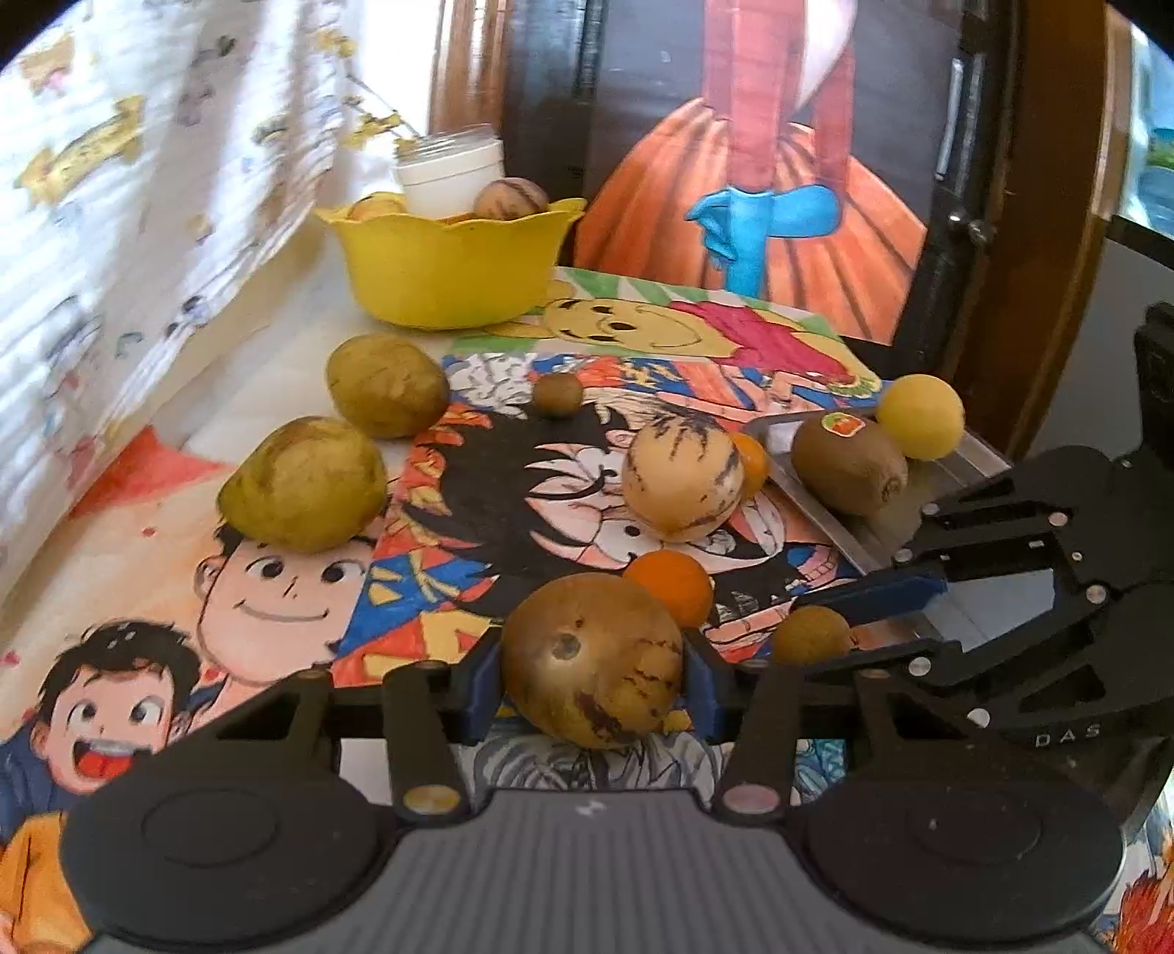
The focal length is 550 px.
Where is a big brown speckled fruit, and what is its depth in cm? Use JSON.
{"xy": [593, 659], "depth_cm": 12.7}
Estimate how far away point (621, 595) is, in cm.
14.0
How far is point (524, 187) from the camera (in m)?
0.320
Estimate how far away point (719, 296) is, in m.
0.549
